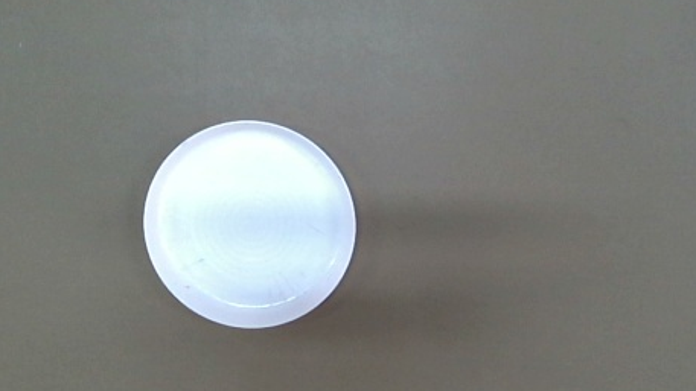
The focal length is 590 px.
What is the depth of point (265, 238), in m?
0.53
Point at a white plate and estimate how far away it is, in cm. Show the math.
Pixel: (249, 222)
Edge pixels: (175, 150), (324, 298)
Span in the image = √((324 - 175)² + (298 - 150)²) = 210 px
True span ≈ 18.4 cm
Distance = focal length × true span / span in the image = 590 × 18.4 / 210 = 51.7 cm
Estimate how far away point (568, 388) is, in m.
0.56
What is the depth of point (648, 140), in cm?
52.3
